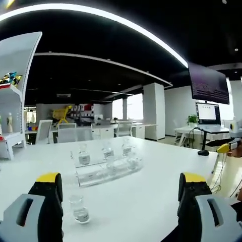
Give me the depth of point (202, 90). Give it in metres. No need to be exact. Digits only.
0.7
Tell me how far into the scene the white table at (157, 167) sits, measured from the camera. Give it in metres. No need to be exact. Digits only.
0.5
is point (170, 107) behind point (130, 138) depth-wise
Answer yes or no.
Yes.
Please tell me the depth of point (33, 162) as seen from the camera. Give it in metres. No need to be exact. Digits only.
0.5
From where this photo was taken, how far away is point (141, 44) in metres? No need to be exact. Digits only.
2.2
